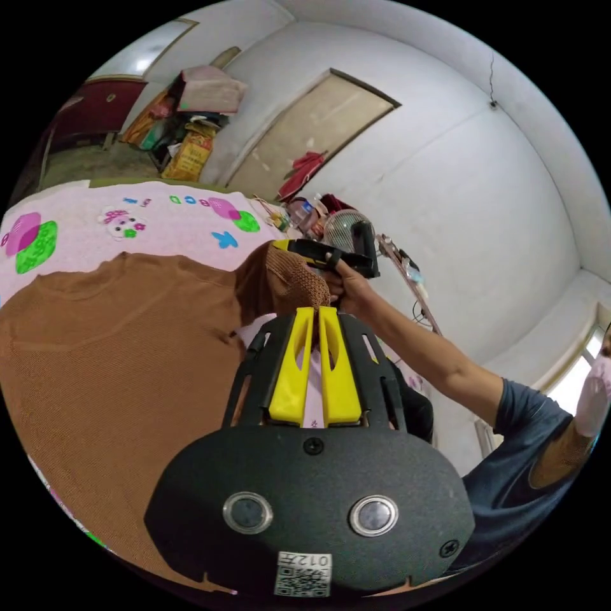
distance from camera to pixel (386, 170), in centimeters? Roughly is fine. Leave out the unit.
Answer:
112
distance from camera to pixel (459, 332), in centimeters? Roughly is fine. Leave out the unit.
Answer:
132
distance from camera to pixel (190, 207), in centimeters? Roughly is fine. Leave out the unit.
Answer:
46
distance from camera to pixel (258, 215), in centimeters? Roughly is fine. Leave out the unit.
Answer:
77
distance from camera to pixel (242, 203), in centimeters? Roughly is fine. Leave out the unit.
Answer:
71
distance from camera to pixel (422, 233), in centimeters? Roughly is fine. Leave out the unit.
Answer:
121
